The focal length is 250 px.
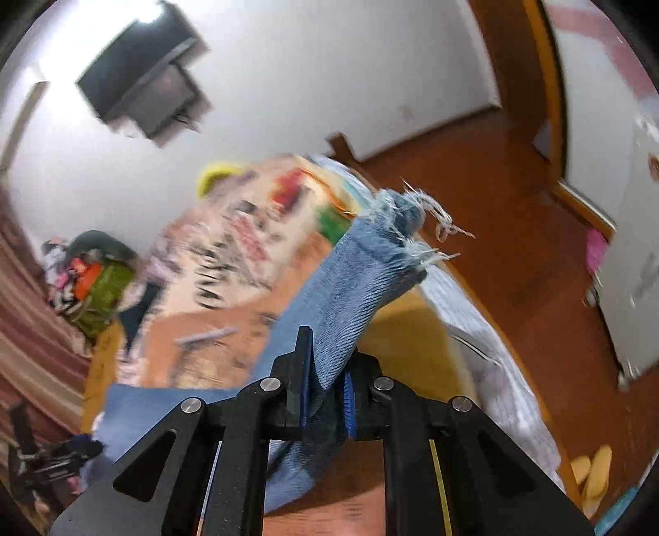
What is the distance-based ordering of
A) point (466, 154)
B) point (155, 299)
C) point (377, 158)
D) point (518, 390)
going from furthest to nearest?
point (377, 158)
point (466, 154)
point (155, 299)
point (518, 390)

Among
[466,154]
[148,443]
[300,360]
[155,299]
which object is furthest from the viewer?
[466,154]

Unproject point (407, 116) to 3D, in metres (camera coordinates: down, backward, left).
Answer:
(-1.055, -1.412, -0.570)

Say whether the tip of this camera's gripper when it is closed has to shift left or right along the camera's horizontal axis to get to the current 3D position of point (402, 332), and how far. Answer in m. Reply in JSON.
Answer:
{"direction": "right", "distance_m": 0.083}

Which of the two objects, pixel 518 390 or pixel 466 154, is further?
pixel 466 154

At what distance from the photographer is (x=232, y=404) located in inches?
2.66

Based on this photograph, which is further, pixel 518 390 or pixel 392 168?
pixel 392 168

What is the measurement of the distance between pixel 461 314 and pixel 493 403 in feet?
0.54

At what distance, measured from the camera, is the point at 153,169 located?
4.082ft

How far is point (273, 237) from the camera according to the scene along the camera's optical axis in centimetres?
52.8

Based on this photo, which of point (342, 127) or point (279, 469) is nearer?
point (279, 469)

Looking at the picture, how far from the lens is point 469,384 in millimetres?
219

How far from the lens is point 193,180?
54.35 inches

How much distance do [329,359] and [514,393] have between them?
1.078 ft

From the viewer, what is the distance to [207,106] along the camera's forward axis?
111.4 cm

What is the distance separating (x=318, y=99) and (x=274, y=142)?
376mm

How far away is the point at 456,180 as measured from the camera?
1.15 m

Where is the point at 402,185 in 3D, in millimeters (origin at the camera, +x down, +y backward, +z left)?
(-490, -1310, -444)

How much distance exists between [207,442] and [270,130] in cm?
156.2

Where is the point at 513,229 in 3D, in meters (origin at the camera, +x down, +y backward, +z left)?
(-0.186, -0.839, -0.802)

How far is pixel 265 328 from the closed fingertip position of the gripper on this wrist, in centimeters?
26.1

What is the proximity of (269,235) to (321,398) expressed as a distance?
1.591 ft

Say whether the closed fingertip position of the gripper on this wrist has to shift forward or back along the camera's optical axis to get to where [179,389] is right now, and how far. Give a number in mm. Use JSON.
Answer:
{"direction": "forward", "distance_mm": 172}

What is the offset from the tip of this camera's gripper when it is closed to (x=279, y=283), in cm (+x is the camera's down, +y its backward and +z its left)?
(-2.0, -31.2, 7.5)

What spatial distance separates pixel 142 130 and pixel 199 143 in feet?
1.25

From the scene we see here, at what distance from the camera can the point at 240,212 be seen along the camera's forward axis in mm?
656

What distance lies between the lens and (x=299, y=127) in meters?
1.34
